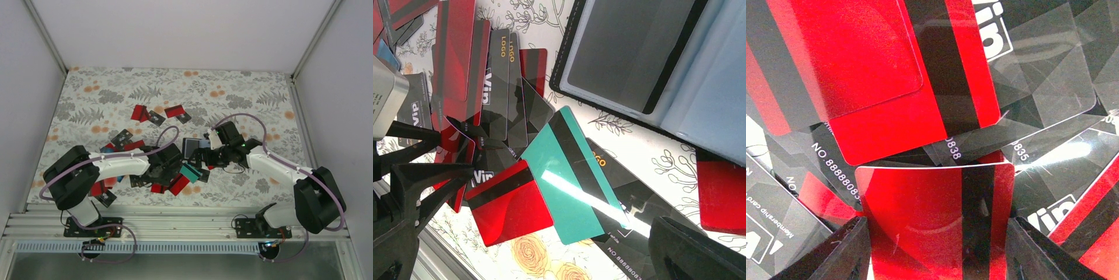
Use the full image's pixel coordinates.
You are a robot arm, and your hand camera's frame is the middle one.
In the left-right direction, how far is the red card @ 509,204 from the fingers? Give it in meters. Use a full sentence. In the left-right direction, the red card @ 509,204 is displaced from the claw by 0.022 meters left.
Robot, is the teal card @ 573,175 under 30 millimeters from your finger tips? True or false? False
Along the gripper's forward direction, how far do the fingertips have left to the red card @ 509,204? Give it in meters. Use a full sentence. For the fingertips to be even with the red card @ 509,204, the arm must advance 0.094 meters.
